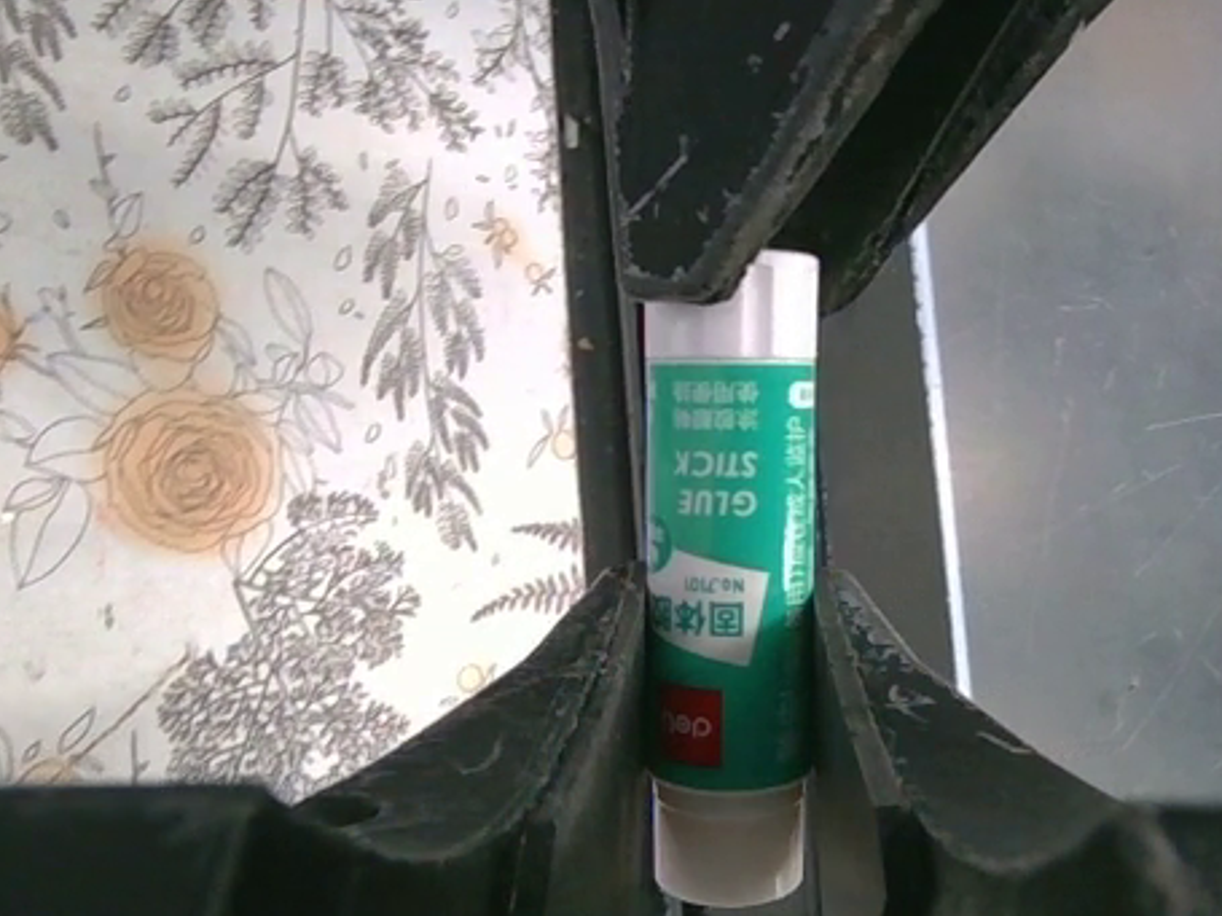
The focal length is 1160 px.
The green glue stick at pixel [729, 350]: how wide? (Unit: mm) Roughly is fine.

18 mm

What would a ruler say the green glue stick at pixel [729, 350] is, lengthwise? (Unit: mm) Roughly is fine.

68 mm

